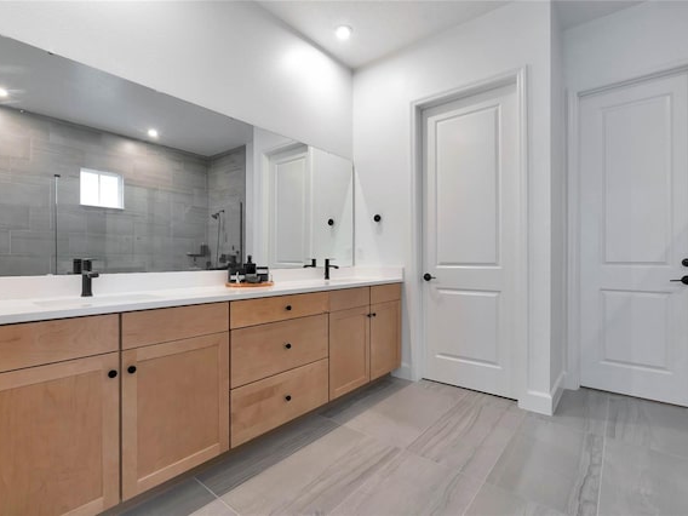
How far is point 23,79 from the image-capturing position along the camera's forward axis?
58.2 inches

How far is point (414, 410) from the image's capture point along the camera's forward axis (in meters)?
2.34

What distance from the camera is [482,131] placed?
2.64 metres

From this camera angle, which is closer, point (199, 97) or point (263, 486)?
point (263, 486)

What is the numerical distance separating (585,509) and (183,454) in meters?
1.67

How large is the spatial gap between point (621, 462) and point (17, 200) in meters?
3.05

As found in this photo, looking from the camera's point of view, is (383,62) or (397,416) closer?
(397,416)

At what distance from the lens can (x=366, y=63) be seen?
315 centimetres

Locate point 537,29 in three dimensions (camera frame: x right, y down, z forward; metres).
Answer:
(1.29, -1.53, 2.33)

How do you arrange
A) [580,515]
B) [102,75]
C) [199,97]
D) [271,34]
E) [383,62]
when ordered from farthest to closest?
[383,62] → [271,34] → [199,97] → [102,75] → [580,515]

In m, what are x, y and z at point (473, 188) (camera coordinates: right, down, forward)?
(1.00, -0.54, 2.69)

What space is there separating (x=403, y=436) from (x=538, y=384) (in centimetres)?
102

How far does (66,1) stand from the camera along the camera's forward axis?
5.13 feet

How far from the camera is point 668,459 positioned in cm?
175

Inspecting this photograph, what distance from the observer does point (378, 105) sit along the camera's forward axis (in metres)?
3.09

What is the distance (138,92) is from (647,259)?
3.43 metres

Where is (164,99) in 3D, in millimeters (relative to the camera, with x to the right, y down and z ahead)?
(-1008, -885, 1923)

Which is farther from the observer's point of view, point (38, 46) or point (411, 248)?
point (411, 248)

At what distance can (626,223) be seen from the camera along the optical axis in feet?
8.36

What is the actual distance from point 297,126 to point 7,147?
5.75 feet

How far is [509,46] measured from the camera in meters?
2.45

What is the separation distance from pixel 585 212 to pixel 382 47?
83.3 inches

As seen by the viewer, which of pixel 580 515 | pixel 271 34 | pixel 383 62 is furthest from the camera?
pixel 383 62
